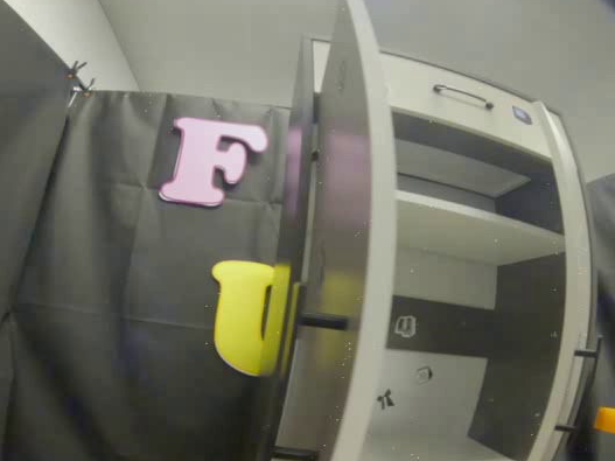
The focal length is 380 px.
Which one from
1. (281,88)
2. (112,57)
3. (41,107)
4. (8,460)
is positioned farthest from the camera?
(281,88)

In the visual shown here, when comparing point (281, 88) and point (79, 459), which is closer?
point (79, 459)

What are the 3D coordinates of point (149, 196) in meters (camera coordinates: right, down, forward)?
(-0.423, -0.117, 0.959)

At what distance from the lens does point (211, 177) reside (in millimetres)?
1044

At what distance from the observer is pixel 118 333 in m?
0.790

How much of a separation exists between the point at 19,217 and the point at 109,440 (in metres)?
0.710

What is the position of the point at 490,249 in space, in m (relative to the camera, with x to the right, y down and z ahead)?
(0.377, 0.021, 0.695)

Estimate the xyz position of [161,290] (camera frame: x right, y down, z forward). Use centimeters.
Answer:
(-36.6, 16.7, 87.5)

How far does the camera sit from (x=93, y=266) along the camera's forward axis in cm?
82.4

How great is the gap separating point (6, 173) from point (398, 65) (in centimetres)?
90.3

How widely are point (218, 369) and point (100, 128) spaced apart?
34.40 inches

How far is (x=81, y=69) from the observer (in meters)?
1.051

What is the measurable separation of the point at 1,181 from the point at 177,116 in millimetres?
588

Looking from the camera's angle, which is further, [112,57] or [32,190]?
[112,57]

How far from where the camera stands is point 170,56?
7.310 ft

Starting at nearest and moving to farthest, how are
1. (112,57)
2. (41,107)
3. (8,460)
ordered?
(8,460) < (41,107) < (112,57)

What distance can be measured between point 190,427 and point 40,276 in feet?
1.958

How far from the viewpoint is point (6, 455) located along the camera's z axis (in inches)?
21.47

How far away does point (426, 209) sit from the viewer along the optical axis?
549mm

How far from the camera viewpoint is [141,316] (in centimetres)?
82.9

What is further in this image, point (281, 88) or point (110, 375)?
point (281, 88)

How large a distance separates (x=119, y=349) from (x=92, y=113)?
83.0cm

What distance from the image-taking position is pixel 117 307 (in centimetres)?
81.2
